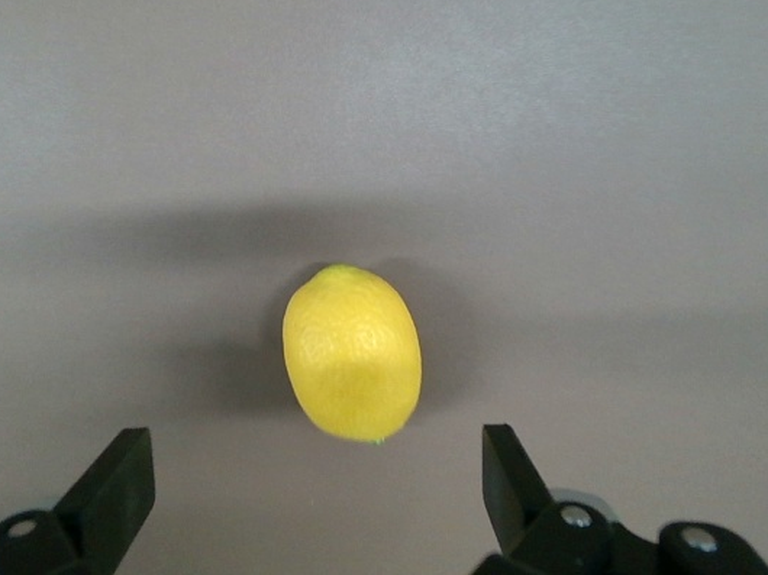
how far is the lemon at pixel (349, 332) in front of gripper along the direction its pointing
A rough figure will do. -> Around 8 centimeters forward.
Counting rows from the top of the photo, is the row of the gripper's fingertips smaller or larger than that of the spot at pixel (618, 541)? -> The row number is smaller for the gripper's fingertips.
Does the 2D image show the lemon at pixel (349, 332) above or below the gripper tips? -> The lemon at pixel (349, 332) appears above the gripper tips in the 2D image.
